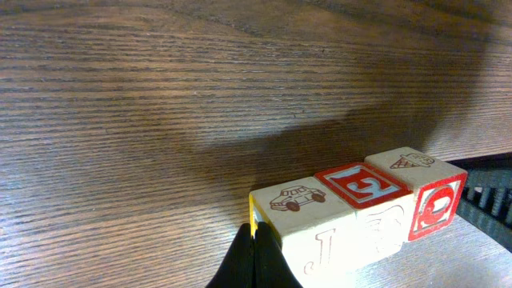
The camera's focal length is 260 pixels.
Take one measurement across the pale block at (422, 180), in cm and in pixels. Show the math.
Real span: about 4.0 cm
Edges: (404, 147), (447, 225)
Span in pixels = sqrt((447 - 404)^2 + (225 - 147)^2) = 89 px
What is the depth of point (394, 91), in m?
0.120
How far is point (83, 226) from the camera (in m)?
0.088
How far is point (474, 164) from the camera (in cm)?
12.6
